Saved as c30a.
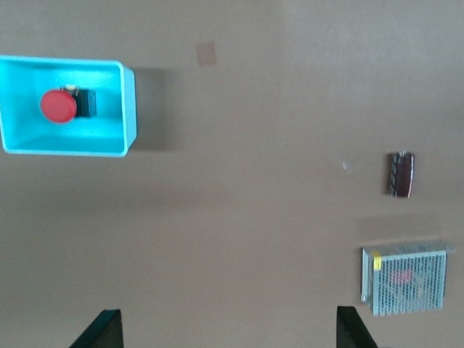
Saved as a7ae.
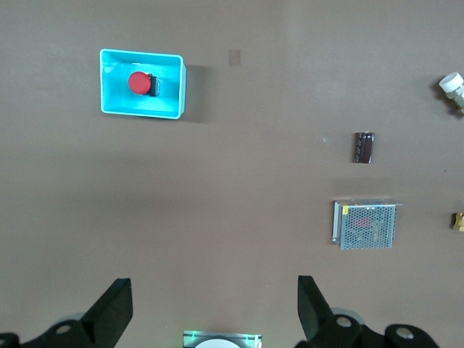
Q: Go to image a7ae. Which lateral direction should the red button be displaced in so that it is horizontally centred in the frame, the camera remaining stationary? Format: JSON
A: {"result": "right"}
